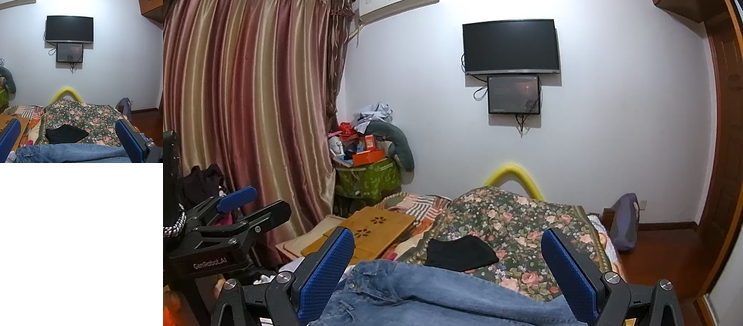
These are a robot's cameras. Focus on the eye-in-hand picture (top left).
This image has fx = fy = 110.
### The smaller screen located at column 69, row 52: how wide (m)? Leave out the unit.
0.40

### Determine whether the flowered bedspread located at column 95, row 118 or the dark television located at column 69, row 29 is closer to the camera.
flowered bedspread

